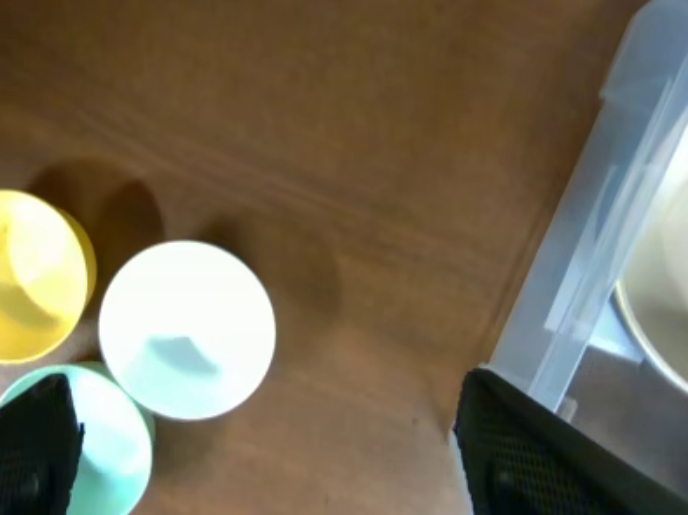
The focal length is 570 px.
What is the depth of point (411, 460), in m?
0.413
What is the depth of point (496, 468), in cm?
8.0
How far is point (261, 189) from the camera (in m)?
0.417
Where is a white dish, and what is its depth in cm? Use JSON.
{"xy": [185, 323], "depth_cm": 42.4}
